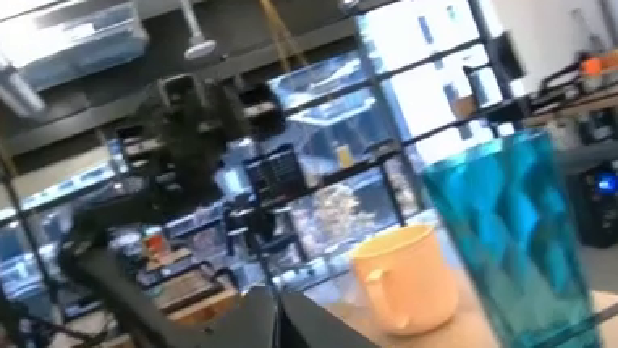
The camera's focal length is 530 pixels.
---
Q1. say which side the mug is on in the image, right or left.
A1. right

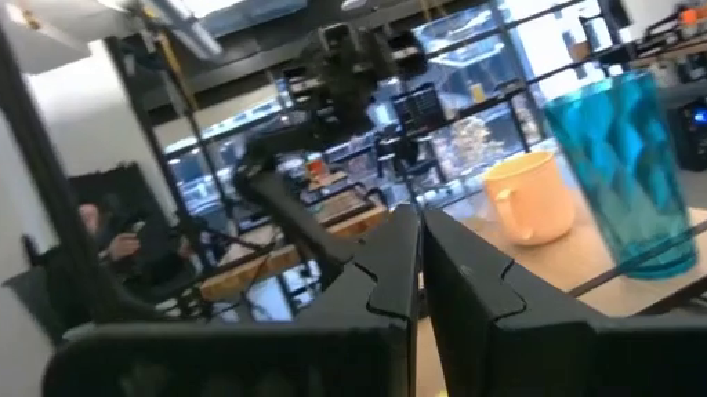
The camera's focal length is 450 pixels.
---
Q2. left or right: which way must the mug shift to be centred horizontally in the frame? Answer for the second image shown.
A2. left

